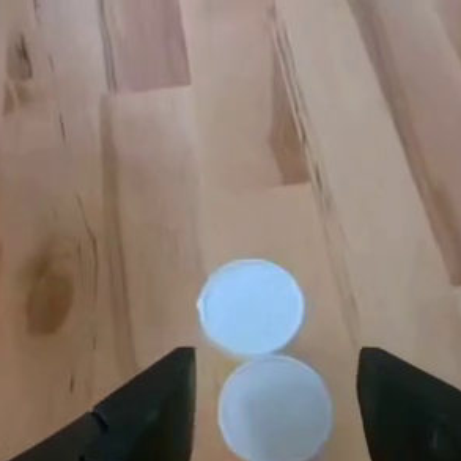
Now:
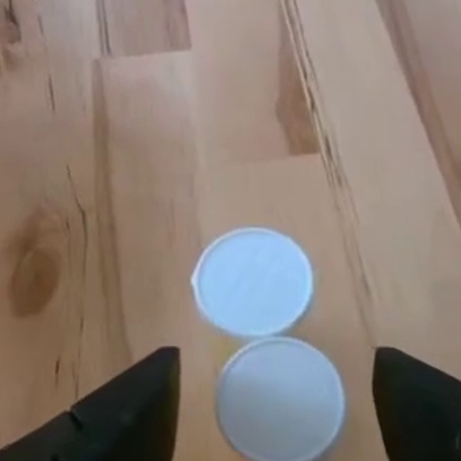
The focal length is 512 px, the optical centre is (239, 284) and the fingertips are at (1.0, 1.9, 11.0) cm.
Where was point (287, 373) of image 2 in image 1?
[281, 387]
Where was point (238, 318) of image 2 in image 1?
[238, 339]
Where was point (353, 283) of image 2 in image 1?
[341, 303]
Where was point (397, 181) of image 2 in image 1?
[381, 208]
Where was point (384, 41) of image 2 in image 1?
[370, 77]
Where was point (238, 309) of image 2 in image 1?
[238, 331]
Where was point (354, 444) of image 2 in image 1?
[341, 449]
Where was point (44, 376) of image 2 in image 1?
[59, 390]
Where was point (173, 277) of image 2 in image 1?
[179, 300]
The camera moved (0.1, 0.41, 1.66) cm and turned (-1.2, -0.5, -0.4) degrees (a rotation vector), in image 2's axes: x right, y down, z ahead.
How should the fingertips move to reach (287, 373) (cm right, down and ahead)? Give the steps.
Same point in image 1: (281, 387)
Lens distortion: small
With the camera's turn undone = (281, 387) rotated by (1.2, 0.5, 0.4) degrees = (285, 376)
Shift in y = 376 - 373 = 3 px, too small to triangulate
Estimated depth ≈ 10.4 cm
Right of the camera = (x - centre x) × depth / focal length = (287 - 239) × 10.4 / 512 = 1.0 cm
Down from the camera = (y - centre y) × depth / focal length = (373 - 284) × 10.4 / 512 = 1.8 cm
Offset = (right, down, depth) - fingertips = (1.0, 1.8, 10.4) - (1.0, 1.9, 11.0) = (0.0, -0.1, -0.6) cm
Between the fingers? yes
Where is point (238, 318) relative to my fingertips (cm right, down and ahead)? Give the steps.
Same point in image 1: (238, 339)
Lens distortion: small, but the point shifts too little to triangulate reliably
Estimated depth ≈ 10.3 cm
Right of the camera = (x - centre x) × depth / focal length = (238 - 239) × 10.3 / 512 = 0.0 cm
Down from the camera = (y - centre y) × depth / focal length = (318 - 284) × 10.3 / 512 = 0.7 cm
Offset = (right, down, depth) - fingertips = (0.0, 0.7, 10.3) - (1.0, 1.9, 11.0) = (-1.0, -1.2, -0.7) cm
Between the fingers? maybe
